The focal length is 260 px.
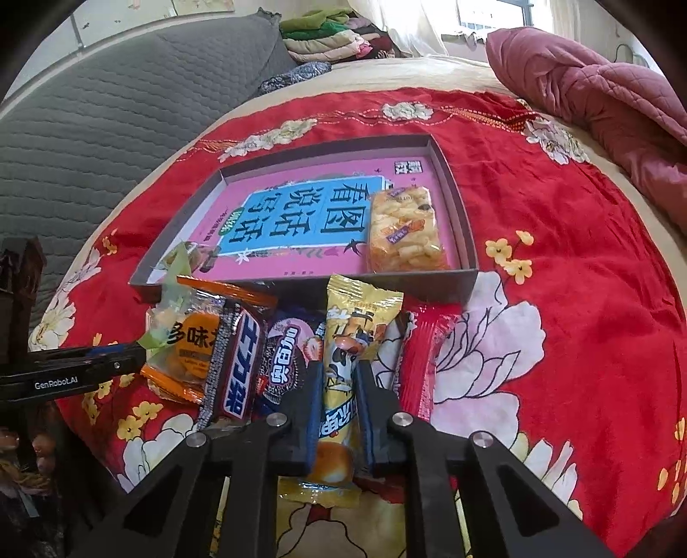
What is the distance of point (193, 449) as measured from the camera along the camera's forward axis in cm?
5.4

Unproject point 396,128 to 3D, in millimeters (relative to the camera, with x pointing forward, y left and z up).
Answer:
(331, -84, 261)

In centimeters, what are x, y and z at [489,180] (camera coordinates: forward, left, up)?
(21.5, -15.0, 12.0)

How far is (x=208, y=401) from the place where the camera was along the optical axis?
0.11m

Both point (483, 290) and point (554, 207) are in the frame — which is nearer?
point (483, 290)

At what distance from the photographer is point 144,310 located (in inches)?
8.14

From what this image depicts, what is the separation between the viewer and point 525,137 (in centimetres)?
27.1

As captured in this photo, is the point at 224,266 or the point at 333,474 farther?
the point at 224,266

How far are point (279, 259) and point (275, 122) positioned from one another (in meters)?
0.45

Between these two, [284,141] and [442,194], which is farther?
[284,141]

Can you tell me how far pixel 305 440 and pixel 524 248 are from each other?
20.1cm

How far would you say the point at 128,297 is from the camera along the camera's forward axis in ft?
0.72

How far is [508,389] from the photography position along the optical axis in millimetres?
112

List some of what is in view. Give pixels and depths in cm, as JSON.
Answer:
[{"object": "yellow snack packet", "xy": [348, 356], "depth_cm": 10.6}, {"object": "rice cracker pack", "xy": [403, 231], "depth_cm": 15.8}, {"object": "shallow box", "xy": [454, 201], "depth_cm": 18.3}]

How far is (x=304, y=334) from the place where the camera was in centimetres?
14.7

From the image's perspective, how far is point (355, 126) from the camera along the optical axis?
0.35 m

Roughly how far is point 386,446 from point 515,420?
8.5cm

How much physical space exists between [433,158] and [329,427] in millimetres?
287
